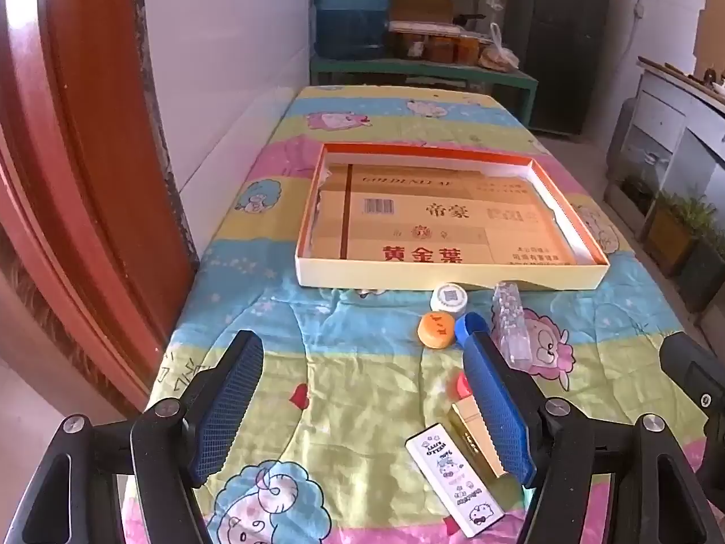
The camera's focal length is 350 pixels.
Prompt: In the camera's frame, what displacement brings the shallow orange-rimmed box located at (342,270) to where the orange lid located at (436,327) is? Give left/right, up/down and forward/back.
Response: Right 7.3 cm; down 4.2 cm; back 2.6 cm

Prompt: To end up at the blue cap located at (472,322), should the shallow orange-rimmed box located at (342,270) be nudged left or right?
Response: Right

Prompt: With fingers that open to 4 cm, is the orange lid too wide for the gripper to close around it?
Response: No

